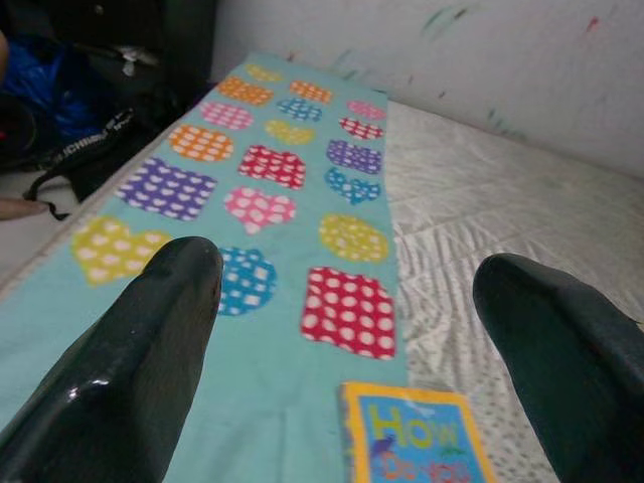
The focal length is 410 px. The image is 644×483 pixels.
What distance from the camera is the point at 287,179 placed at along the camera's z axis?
32.16 inches

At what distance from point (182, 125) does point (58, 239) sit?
1.325ft

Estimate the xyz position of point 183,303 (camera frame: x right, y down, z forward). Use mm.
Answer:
(-26, 11, 75)

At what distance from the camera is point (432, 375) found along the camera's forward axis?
21.37 inches

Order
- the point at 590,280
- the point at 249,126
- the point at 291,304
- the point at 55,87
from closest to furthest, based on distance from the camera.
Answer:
the point at 291,304 → the point at 590,280 → the point at 249,126 → the point at 55,87

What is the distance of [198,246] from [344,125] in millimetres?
1076

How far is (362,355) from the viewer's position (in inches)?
20.86

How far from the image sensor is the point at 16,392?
0.38m

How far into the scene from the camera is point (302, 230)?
70.1 cm

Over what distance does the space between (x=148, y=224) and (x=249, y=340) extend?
0.25 m

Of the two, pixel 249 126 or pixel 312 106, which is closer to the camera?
pixel 249 126

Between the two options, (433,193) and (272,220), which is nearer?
(272,220)

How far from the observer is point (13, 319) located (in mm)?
436

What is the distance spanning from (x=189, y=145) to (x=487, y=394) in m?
0.68

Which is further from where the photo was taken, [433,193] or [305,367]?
[433,193]

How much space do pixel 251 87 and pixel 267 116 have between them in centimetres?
17.2

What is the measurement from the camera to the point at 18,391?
0.39m

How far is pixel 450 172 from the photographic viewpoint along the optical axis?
3.539 ft

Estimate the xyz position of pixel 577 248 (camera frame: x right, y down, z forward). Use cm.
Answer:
(57.6, 1.5, 93.3)

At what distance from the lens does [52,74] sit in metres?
1.18

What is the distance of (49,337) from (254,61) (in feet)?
3.56

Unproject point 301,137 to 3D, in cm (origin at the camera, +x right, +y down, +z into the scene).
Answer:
(-5.9, -25.1, 98.3)

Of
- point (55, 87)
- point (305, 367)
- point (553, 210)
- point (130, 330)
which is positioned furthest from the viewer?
point (55, 87)
